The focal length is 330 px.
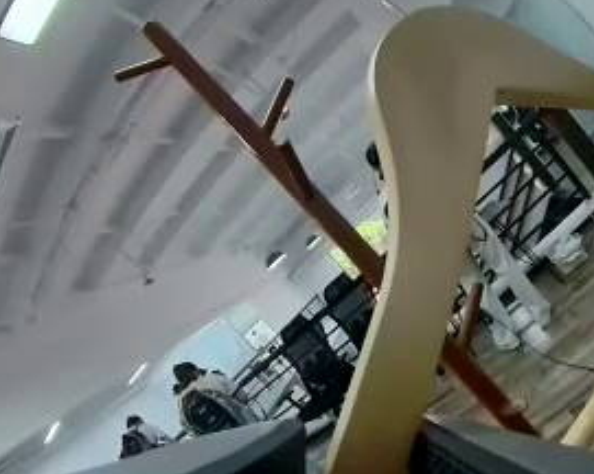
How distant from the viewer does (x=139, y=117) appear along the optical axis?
2804 mm

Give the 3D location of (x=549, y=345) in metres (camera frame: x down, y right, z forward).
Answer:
(0.635, 1.488, 1.561)

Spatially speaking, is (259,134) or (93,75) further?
(93,75)

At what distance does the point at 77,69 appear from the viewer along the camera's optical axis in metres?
2.082

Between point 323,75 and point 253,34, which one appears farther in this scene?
point 323,75

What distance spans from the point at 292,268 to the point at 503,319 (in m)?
3.492

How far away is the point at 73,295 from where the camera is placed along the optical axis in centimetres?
415.1

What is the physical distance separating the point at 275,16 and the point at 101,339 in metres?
4.821

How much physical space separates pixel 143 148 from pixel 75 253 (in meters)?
1.562

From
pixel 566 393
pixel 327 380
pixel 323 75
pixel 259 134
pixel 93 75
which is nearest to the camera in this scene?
pixel 259 134

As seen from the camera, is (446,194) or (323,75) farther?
(323,75)

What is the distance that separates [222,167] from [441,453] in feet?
15.739

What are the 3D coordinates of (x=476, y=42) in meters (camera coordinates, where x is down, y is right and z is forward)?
(-0.083, 0.072, 0.117)

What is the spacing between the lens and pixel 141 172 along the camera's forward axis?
12.054ft

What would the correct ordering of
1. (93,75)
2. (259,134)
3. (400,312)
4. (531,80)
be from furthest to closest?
1. (93,75)
2. (259,134)
3. (531,80)
4. (400,312)

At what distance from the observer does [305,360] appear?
288.1 cm

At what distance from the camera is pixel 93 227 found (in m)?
3.695

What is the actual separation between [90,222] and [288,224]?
2876 millimetres

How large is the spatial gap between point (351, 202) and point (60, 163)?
157.87 inches

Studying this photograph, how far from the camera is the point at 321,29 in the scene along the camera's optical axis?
12.375 ft

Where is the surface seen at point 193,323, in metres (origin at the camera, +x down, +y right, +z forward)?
(1.235, -1.513, 4.666)

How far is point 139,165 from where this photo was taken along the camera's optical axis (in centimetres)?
356.6

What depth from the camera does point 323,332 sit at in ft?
9.734
